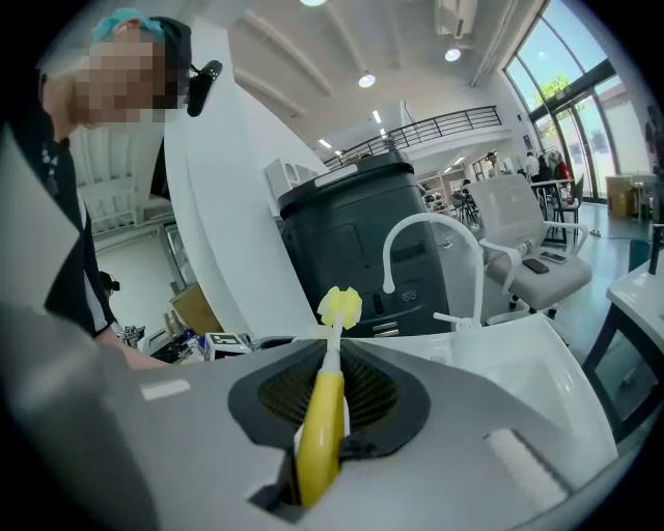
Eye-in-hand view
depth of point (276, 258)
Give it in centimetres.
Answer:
approximately 48.4 centimetres
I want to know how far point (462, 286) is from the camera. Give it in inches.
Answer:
approximately 61.8 inches
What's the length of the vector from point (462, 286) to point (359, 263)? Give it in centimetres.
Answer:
approximately 180.8 centimetres
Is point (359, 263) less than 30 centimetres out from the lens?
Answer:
no
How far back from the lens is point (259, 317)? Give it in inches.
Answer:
approximately 15.2 inches
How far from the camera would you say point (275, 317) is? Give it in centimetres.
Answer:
approximately 43.0 centimetres
